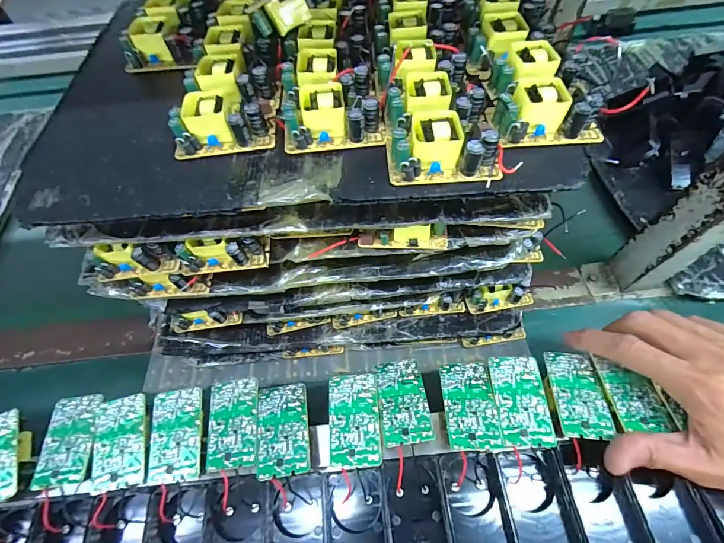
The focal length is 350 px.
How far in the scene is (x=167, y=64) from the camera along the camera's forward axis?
0.28m

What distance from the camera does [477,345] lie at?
0.35 meters

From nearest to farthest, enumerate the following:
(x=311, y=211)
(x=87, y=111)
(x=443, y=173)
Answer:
(x=443, y=173) → (x=311, y=211) → (x=87, y=111)

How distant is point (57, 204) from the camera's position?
0.22 metres

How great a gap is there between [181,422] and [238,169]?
0.642 feet

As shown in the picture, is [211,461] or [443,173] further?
[211,461]

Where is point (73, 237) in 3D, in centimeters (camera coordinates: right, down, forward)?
(-20.1, -2.4, 24.4)

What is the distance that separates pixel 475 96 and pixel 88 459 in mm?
372

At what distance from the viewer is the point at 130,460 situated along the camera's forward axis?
0.854ft

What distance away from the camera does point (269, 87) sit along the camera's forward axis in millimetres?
244

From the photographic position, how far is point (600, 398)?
0.26 meters

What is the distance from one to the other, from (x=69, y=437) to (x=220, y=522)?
5.30 inches

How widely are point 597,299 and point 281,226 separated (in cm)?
35.5

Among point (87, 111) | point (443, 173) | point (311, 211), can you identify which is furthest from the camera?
point (87, 111)

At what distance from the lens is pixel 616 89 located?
1.782ft

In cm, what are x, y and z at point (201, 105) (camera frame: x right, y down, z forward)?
(-9.9, -10.2, 21.6)

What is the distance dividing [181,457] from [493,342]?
0.953 feet

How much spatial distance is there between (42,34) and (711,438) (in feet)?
4.58

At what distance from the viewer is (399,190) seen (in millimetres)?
203

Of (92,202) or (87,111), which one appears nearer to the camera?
(92,202)

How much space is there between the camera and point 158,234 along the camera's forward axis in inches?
9.36

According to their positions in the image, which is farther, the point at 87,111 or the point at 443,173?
the point at 87,111

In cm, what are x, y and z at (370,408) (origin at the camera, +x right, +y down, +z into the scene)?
(0.7, 10.4, 26.7)
